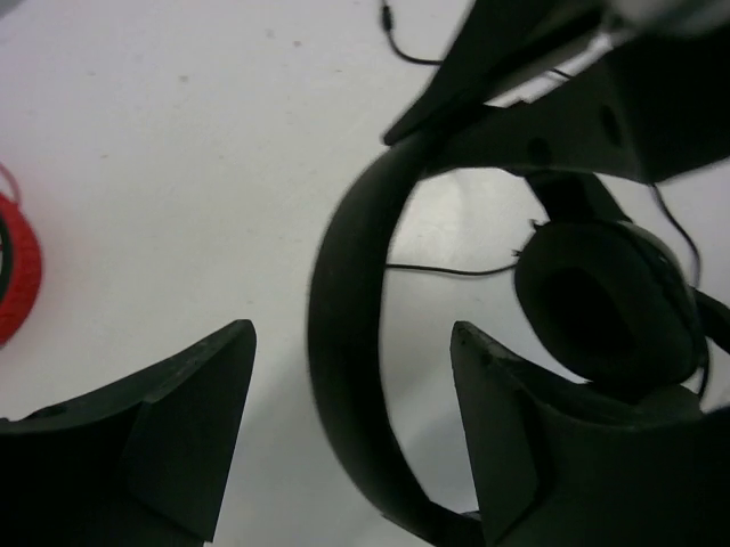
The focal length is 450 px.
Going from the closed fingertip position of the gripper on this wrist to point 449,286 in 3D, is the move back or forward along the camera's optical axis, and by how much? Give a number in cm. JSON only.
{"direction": "forward", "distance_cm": 22.9}

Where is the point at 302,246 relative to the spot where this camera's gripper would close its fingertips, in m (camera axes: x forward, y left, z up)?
(0.230, 0.050, 0.044)

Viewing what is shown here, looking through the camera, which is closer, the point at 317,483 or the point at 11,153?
the point at 317,483

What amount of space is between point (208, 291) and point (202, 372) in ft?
0.928

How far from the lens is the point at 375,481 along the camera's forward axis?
0.437ft

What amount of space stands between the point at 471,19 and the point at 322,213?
282 millimetres

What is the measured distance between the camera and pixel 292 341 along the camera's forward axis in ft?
1.205

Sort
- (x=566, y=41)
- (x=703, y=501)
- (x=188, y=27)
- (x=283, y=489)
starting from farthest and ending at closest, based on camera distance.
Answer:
1. (x=188, y=27)
2. (x=283, y=489)
3. (x=566, y=41)
4. (x=703, y=501)

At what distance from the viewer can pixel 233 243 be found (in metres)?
0.377

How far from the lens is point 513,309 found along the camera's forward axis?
0.378 meters

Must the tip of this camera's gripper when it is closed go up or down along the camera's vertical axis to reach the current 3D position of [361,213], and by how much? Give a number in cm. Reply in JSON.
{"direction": "up", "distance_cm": 3.6}

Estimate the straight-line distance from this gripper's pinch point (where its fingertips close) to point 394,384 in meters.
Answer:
0.228

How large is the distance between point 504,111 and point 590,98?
3.2 cm

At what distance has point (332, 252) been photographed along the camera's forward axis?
136 mm

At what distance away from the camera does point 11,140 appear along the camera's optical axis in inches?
15.05

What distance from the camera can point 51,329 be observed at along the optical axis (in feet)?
1.183

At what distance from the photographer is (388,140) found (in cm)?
16.3

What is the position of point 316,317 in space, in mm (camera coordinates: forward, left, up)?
(137, 16, -12)

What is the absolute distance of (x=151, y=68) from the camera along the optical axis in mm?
398

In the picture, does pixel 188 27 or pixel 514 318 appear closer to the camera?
pixel 514 318

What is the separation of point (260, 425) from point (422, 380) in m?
0.136

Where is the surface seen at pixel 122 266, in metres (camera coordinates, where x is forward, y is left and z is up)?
(0.371, 0.206, 0.011)

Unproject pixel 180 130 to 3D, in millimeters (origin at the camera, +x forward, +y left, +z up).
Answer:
(390, 165, 131)

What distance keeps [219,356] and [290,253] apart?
26.7 cm

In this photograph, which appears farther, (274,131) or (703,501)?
(274,131)

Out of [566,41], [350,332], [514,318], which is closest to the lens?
[566,41]
